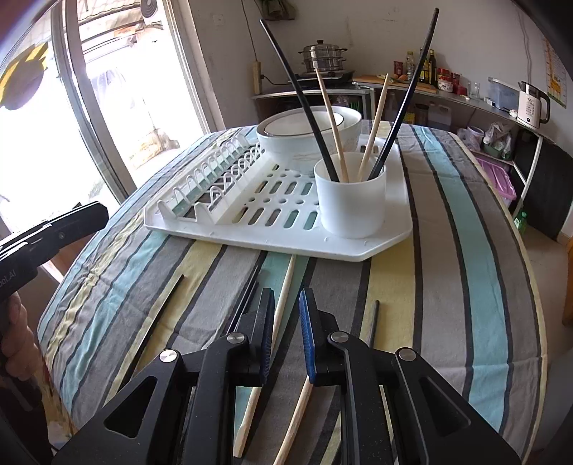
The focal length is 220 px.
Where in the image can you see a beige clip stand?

There isn't a beige clip stand in this view.

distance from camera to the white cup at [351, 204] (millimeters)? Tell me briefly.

Approximately 178 mm.

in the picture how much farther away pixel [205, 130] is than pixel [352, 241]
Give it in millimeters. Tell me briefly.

960 mm farther.

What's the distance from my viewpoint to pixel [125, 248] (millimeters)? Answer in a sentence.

It's about 292 mm away.

